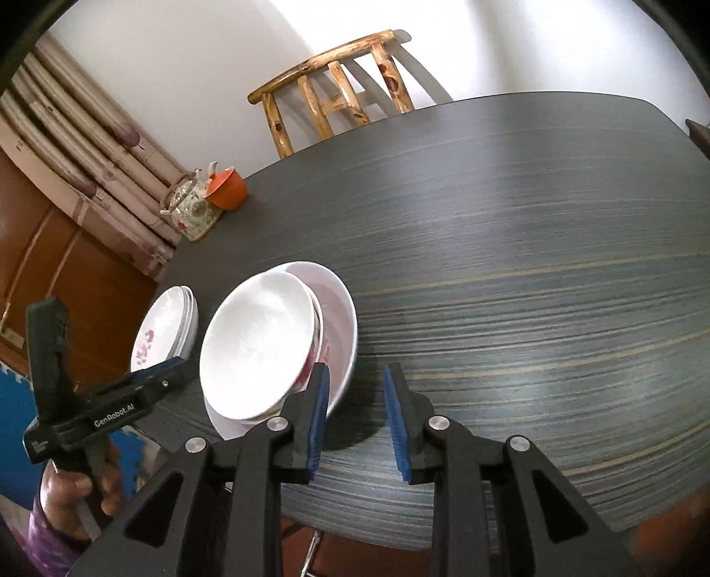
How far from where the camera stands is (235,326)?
208 millimetres

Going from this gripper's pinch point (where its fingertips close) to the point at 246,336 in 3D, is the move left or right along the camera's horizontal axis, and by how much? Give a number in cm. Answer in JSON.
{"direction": "left", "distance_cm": 8.8}

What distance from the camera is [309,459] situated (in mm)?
72

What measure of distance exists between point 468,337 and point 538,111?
382 mm

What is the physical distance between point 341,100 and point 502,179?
1.529ft

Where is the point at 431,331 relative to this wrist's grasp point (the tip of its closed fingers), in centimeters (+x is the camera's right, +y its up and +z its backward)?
(5.8, 1.2, -7.3)

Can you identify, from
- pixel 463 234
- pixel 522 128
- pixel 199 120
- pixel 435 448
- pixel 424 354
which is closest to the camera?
pixel 435 448

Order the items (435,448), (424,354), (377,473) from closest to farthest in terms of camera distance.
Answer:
(435,448)
(377,473)
(424,354)

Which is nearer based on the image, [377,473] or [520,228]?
[377,473]

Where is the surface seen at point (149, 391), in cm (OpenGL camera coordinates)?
(-19.0, -8.5, -18.9)

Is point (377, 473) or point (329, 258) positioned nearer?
point (377, 473)

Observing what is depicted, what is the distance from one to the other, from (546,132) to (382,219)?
26.6cm

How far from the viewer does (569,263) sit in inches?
6.67

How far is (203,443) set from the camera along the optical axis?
69mm

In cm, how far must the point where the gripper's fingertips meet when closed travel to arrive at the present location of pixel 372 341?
9.3

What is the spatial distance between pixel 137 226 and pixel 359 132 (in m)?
0.82

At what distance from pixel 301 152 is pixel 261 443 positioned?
0.56m

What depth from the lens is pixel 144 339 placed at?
37.4cm

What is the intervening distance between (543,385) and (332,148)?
48.1 centimetres

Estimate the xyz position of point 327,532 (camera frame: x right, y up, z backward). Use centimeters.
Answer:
(-2.1, -17.8, -15.2)

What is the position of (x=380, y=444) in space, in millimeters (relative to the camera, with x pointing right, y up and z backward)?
(19, -104, -175)

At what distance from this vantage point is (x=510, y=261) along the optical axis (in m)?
0.20

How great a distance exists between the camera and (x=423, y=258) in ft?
0.78

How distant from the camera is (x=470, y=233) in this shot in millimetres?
228

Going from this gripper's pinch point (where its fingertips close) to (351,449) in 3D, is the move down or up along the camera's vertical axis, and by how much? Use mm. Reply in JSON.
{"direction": "down", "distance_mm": 75}

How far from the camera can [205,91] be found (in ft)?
1.73

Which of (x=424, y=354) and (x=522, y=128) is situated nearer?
(x=424, y=354)
